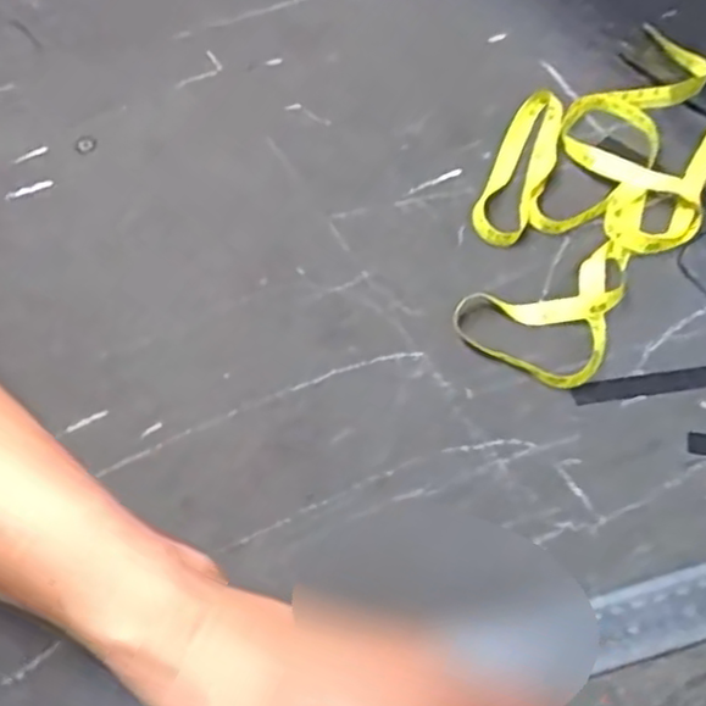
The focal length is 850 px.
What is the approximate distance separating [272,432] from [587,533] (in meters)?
0.154

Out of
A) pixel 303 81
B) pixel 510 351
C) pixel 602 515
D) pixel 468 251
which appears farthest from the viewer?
pixel 303 81

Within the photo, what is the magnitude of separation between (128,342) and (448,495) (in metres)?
0.190

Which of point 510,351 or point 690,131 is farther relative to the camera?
point 690,131

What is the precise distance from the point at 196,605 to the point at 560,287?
0.275m

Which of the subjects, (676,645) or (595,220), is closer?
(676,645)

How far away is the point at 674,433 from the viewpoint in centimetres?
41.4

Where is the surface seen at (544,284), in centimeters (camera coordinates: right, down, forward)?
(10.3, -3.7, 46.3)

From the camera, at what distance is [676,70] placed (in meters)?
0.587

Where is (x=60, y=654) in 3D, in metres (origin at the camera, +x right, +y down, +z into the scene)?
(-0.120, 0.123, 0.344)

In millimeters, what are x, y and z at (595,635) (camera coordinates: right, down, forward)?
(101, 118, 352)

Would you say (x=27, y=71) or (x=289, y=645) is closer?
(x=289, y=645)

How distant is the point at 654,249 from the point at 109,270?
306 millimetres

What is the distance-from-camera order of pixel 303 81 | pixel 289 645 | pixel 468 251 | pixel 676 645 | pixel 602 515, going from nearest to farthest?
pixel 289 645 < pixel 676 645 < pixel 602 515 < pixel 468 251 < pixel 303 81

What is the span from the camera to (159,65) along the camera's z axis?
1.953 ft

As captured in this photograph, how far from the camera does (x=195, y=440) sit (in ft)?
1.345

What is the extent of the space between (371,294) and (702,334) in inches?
6.90

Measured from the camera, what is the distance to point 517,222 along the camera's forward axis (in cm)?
48.1

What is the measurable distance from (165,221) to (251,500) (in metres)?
0.193

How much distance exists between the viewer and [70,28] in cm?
62.3

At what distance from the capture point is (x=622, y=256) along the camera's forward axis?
0.477 metres

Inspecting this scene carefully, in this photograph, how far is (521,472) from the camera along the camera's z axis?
399mm

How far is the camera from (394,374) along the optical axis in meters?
0.435
